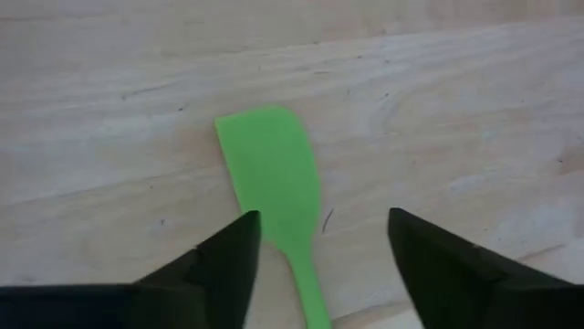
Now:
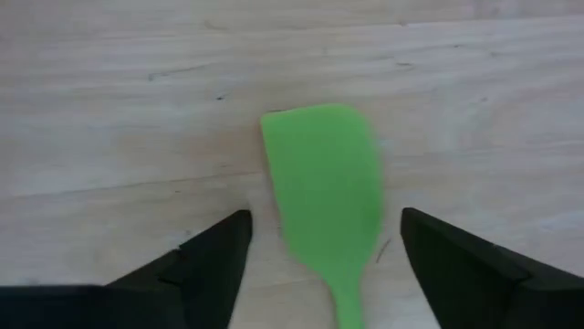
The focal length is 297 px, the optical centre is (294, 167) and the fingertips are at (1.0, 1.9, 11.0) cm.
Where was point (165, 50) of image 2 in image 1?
[133, 77]
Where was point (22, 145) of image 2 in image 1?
[22, 155]
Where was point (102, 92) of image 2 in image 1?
[85, 110]
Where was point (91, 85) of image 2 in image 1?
[76, 105]
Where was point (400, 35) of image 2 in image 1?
[315, 51]
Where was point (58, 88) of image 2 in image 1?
[49, 109]
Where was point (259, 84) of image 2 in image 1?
[209, 96]
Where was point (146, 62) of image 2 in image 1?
[118, 86]
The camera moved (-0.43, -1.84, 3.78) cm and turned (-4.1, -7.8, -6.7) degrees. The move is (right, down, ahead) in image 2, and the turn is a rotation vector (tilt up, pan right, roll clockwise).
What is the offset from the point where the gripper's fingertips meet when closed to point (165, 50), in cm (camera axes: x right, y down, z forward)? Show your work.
Same point in image 1: (133, 77)
Lens distortion: small
Without the rotation = (133, 77) rotated by (4.1, 7.8, 6.7) degrees = (191, 44)
Parallax in x = 191 − 165 = 26 px
Pixels from centre = 191 − 294 = -103 px
Depth = (focal length × move right − pixels from centre × move ahead) / parallax = (297 × (-0.43) − (-103) × 3.78) / 26 = (-127.71 − (-389.34)) / 26 = 261.63 / 26 = 10.1 cm
Right of the camera = (x − centre x) × depth / focal length = (165 − 294) × 10.1 / 297 = -4.4 cm
Down from the camera = (y − centre y) × depth / focal length = (50 − 167) × 10.1 / 297 = -4.0 cm
Offset = (right, down, depth) − fingertips = (-4.4, -4.0, 10.1) − (1.0, 1.9, 11.0) = (-5.4, -5.9, -0.9) cm
If I closed now, would that point be between the fingertips? no
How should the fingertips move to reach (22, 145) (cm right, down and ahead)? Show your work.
Same point in image 1: (22, 155)
Lens distortion: small
Without the rotation = (22, 155) rotated by (4.1, 7.8, 6.7) degrees = (91, 109)
Parallax in x = 91 − 22 = 69 px
Pixels from centre = 91 − 294 = -203 px
Depth = (focal length × move right − pixels from centre × move ahead) / parallax = (297 × (-0.43) − (-203) × 3.78) / 69 = (-127.71 − (-767.34)) / 69 = 639.63 / 69 = 9.3 cm
Right of the camera = (x − centre x) × depth / focal length = (22 − 294) × 9.3 / 297 = -8.5 cm
Down from the camera = (y − centre y) × depth / focal length = (145 − 167) × 9.3 / 297 = -0.7 cm
Offset = (right, down, depth) − fingertips = (-8.5, -0.7, 9.3) − (1.0, 1.9, 11.0) = (-9.5, -2.6, -1.7) cm
If I closed now, would that point be between the fingertips? no
